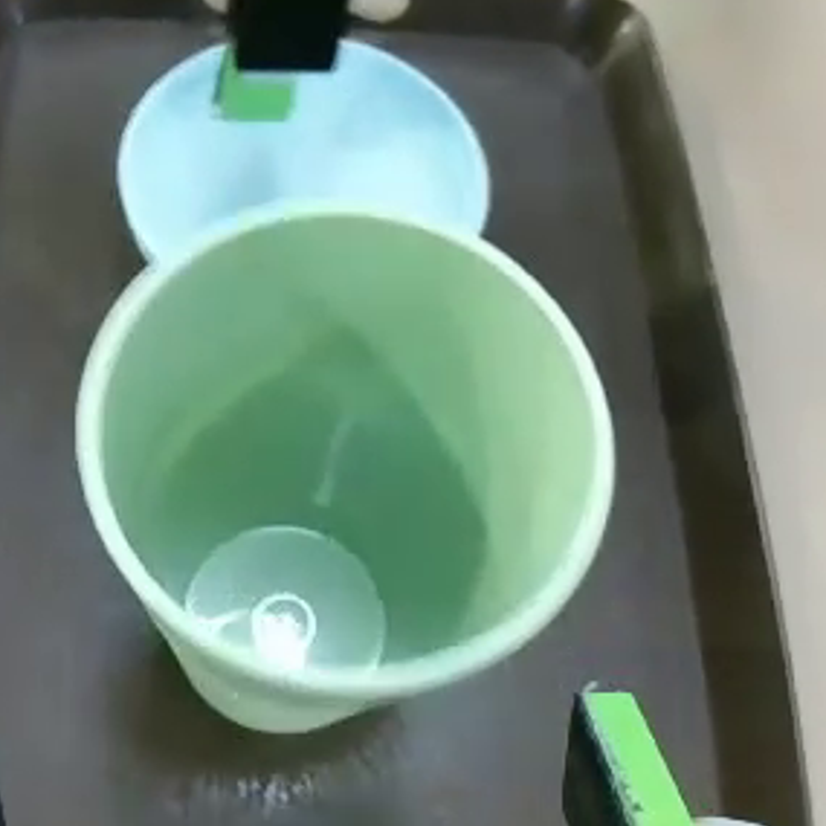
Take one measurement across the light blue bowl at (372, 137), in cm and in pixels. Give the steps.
True span ≈ 11.3 cm
Edge pixels: (119, 159), (471, 129)
Span in pixels = √((471 - 119)² + (159 - 129)²) = 353 px
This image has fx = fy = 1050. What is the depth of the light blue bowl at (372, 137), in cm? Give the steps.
Depth = focal length × true span / span in pixels = 1050 × 11.3 / 353 = 33.6 cm
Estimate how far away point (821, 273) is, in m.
0.409
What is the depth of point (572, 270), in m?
0.384
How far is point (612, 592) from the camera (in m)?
0.336
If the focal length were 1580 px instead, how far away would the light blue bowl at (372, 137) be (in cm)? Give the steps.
Depth = focal length × true span / span in pixels = 1580 × 11.3 / 353 = 50.6 cm
